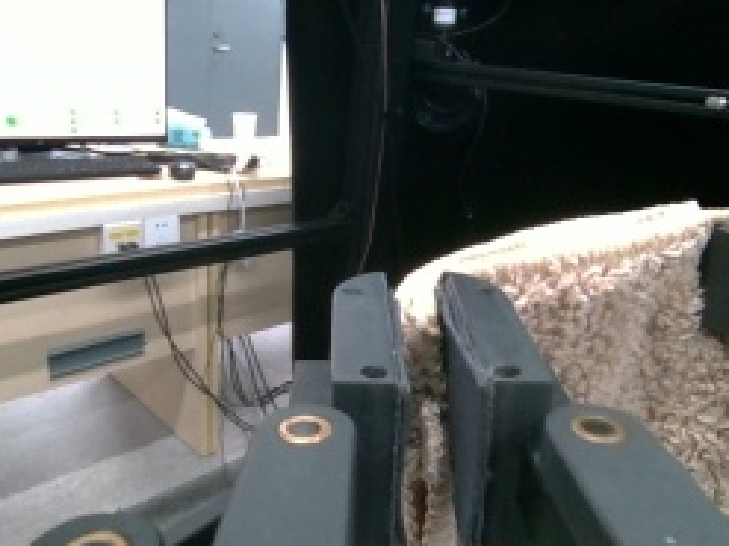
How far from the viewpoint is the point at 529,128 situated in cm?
121.9

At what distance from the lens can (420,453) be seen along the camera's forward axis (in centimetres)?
9.2

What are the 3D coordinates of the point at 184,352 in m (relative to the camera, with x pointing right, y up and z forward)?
(-0.441, -0.195, 1.554)

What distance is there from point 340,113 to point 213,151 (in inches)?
22.93

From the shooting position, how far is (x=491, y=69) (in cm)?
115.0

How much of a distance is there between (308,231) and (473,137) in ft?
1.27

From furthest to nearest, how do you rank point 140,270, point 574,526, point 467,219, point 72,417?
point 72,417 → point 467,219 → point 140,270 → point 574,526

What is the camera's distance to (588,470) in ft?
0.21

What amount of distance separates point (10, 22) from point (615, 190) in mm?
1281

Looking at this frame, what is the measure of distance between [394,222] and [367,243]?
0.246 feet

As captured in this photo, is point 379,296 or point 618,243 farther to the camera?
point 618,243

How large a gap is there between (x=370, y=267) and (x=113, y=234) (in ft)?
1.75

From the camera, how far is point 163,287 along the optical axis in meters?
1.45

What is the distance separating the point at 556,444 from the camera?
68 millimetres

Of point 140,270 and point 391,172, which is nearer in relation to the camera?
point 140,270

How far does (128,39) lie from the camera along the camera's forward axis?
1521mm

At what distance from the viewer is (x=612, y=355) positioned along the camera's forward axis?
14.8 cm

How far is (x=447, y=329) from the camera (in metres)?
0.09

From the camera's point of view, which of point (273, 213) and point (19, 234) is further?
point (273, 213)

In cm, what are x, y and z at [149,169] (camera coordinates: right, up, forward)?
(-49.8, 23.8, 147.5)

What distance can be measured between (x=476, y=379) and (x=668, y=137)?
109.2cm

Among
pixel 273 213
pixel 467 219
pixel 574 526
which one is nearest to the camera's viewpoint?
pixel 574 526

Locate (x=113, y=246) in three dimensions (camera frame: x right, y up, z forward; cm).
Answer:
(-51.9, 5.5, 131.2)
